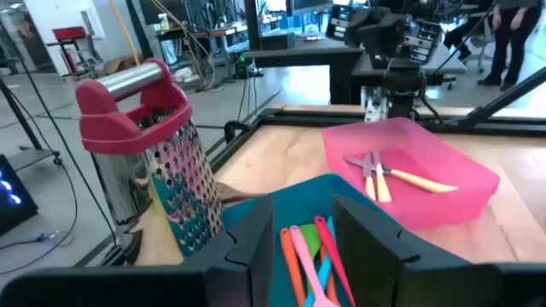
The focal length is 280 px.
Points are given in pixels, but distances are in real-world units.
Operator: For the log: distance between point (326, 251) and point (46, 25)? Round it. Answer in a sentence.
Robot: As the crow flies, point (326, 251) to point (46, 25) is 602cm.
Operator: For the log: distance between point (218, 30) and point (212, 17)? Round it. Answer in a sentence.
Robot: As the crow flies, point (218, 30) to point (212, 17) is 26cm.
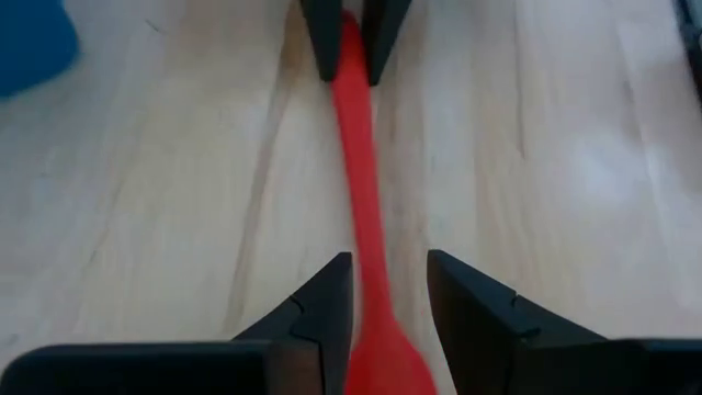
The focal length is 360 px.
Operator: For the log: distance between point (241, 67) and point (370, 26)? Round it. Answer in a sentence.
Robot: As the crow flies, point (241, 67) to point (370, 26) is 6cm.
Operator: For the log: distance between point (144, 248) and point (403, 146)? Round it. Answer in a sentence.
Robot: As the crow flies, point (144, 248) to point (403, 146) is 11cm.
